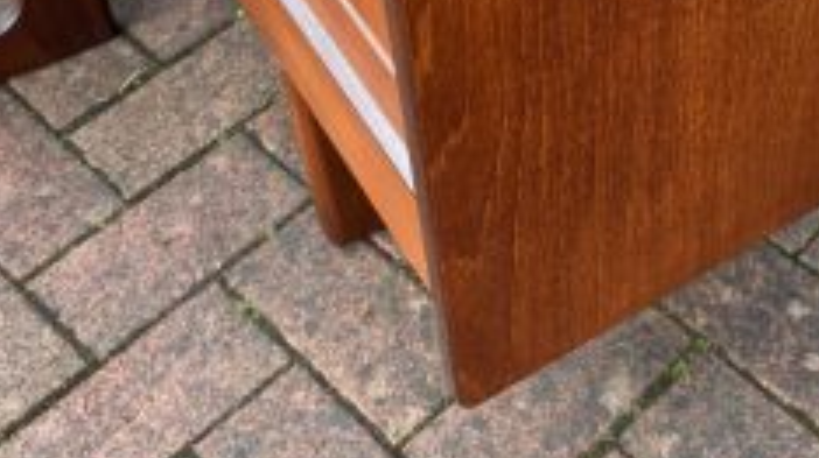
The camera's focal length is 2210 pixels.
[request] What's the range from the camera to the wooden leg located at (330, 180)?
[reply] 1.23 m
